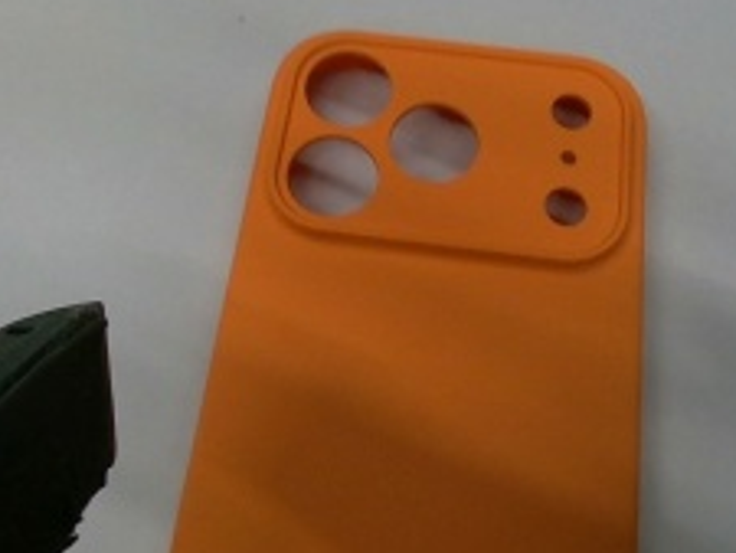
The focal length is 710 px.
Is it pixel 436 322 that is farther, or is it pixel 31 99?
pixel 31 99

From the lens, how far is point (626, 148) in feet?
0.452

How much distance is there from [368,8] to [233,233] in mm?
61

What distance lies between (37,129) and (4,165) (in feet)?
0.034

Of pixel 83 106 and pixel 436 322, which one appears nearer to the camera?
pixel 436 322

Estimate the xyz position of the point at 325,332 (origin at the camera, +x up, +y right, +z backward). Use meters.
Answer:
(-0.010, -0.008, -0.128)

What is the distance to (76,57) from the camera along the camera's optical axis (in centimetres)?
16.1

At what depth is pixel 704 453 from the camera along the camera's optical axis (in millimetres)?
127

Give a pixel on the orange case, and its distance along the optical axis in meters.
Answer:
(453, 374), 0.125 meters

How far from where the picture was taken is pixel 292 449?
122mm

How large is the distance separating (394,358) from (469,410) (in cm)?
1.6

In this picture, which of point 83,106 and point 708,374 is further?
point 83,106

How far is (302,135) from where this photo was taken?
140mm

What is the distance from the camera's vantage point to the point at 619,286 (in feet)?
0.427

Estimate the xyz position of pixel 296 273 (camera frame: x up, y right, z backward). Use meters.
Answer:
(0.001, -0.013, -0.132)

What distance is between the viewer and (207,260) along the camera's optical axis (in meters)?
0.144

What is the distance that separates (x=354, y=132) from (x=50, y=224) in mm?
66

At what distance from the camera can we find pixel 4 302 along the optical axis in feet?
0.469
